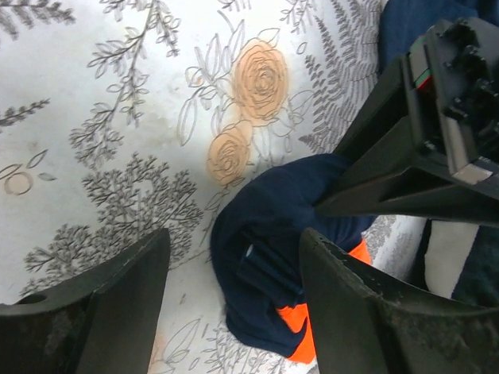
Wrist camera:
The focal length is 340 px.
In this image, is the navy fabric @ [263, 219] less than 35 millimetres from the tips of the fingers? Return JSON.
Answer: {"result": true}
